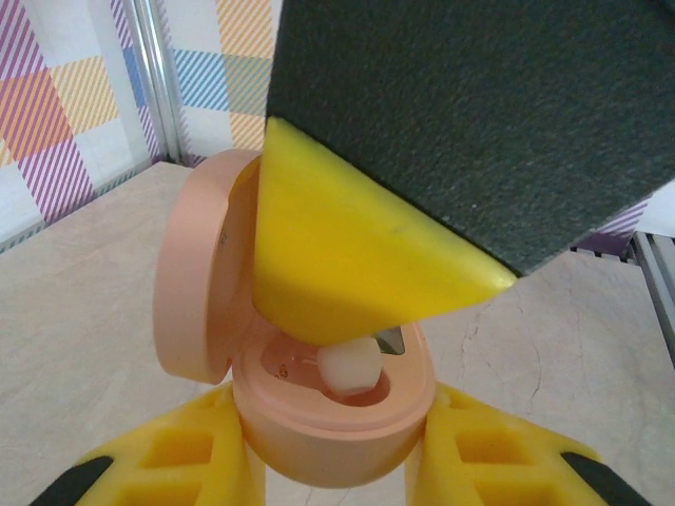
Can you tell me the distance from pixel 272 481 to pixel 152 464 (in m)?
0.255

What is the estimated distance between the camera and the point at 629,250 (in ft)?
1.794

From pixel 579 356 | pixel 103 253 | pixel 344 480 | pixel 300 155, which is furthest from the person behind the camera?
pixel 103 253

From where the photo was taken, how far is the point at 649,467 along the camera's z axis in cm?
29.8

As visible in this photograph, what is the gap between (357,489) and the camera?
281 millimetres

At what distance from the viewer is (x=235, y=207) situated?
63mm

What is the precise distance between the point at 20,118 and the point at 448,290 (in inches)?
24.31

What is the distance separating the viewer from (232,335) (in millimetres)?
73

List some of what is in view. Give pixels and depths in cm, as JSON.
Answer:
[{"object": "peach-pink round plastic charging case", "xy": [328, 427], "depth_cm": 6.4}]

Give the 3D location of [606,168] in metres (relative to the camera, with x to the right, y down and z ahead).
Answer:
(0.028, -0.009, 0.042)

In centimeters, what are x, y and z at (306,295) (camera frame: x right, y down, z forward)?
(-0.4, 0.6, 6.1)

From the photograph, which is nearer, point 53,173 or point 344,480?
point 344,480

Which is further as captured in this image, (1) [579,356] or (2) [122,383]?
(1) [579,356]

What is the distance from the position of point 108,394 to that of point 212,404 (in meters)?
0.317

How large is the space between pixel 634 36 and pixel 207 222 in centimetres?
5.1

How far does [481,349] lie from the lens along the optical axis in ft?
1.254

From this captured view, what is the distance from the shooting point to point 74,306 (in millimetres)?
416

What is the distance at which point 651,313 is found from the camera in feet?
1.393
